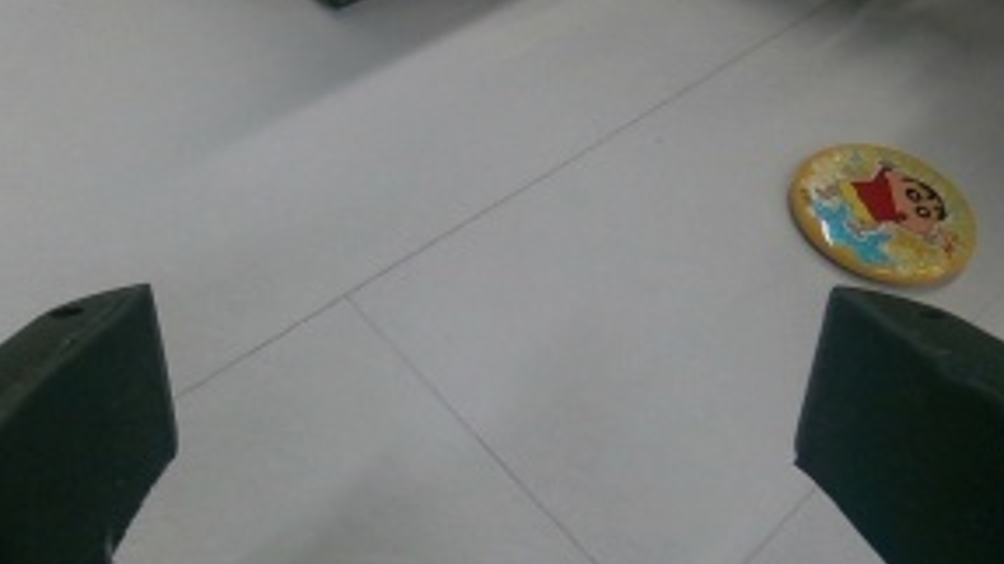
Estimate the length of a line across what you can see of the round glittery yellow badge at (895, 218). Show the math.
Actual size ~ 4.3 cm
Endpoints: (796, 185), (975, 245)
Size in pixels = sqrt((975 - 796)**2 + (245 - 185)**2) = 189 px
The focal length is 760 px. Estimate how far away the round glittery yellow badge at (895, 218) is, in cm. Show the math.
Distance from the camera = focal length * actual size / size in pixels = 760 * 4.3 / 189 = 17.3 cm
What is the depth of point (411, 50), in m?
0.203
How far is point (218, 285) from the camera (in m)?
0.160
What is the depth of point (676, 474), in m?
0.149
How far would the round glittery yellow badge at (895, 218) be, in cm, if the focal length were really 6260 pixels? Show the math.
Distance from the camera = focal length * actual size / size in pixels = 6260 * 4.3 / 189 = 142.4 cm
